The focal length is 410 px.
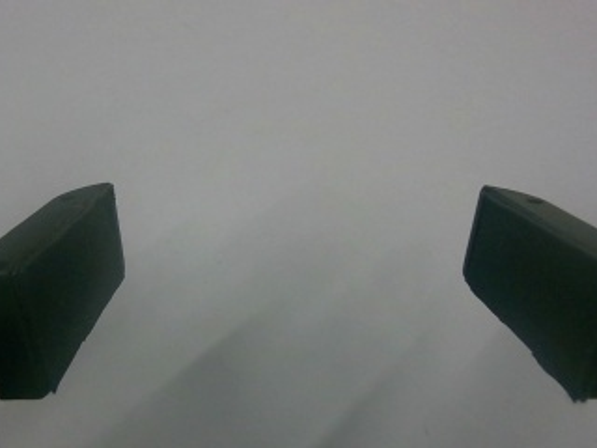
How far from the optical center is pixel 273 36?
0.236 metres

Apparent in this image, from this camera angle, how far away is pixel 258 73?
8.39 inches

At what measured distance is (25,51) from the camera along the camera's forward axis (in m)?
0.218

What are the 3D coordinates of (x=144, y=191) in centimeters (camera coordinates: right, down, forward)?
(-6.5, -1.4, 16.6)

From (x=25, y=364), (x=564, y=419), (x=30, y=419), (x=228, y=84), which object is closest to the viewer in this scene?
(x=25, y=364)

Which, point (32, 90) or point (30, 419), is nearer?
point (30, 419)

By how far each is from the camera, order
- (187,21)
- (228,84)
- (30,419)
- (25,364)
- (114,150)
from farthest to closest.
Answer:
1. (187,21)
2. (228,84)
3. (114,150)
4. (30,419)
5. (25,364)

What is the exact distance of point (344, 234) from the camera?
0.529 feet

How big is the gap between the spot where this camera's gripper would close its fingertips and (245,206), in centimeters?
5.7

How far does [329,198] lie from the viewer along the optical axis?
0.166m

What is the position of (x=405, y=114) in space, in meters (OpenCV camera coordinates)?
(0.051, -0.052, 0.199)

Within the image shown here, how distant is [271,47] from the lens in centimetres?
22.8

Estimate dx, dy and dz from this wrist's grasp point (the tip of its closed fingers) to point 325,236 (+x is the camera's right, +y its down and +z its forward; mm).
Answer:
(14, 9, 52)

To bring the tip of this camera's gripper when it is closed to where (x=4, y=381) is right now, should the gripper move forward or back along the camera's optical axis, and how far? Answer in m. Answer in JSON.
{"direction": "back", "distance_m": 0.044}

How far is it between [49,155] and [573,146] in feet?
0.799

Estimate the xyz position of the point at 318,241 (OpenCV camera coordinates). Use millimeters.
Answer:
(7, 7, 159)

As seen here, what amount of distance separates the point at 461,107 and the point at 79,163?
182 mm

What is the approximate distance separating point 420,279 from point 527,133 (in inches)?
3.78

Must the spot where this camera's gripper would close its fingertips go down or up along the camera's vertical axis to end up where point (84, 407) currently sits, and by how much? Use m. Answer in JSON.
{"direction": "down", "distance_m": 0.068}

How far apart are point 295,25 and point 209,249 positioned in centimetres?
16.2

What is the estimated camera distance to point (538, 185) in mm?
188

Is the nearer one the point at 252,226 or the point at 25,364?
the point at 25,364

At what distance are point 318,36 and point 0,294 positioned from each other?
0.731ft

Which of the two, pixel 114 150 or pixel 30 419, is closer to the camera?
pixel 30 419

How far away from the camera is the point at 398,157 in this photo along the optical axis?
181mm

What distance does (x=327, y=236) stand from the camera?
16.0 cm
